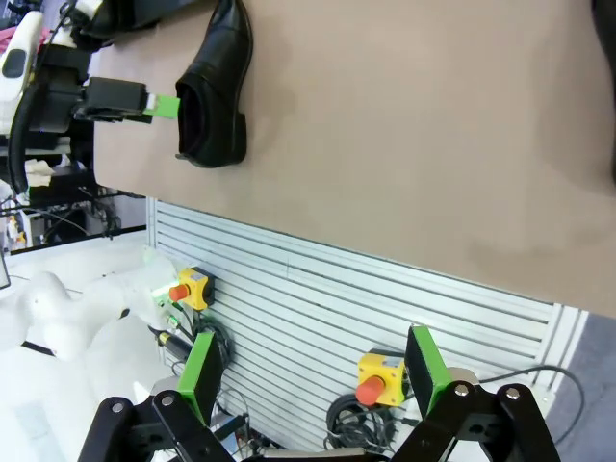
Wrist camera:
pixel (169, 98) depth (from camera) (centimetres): 34
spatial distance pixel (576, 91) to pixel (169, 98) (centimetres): 43
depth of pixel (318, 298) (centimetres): 65
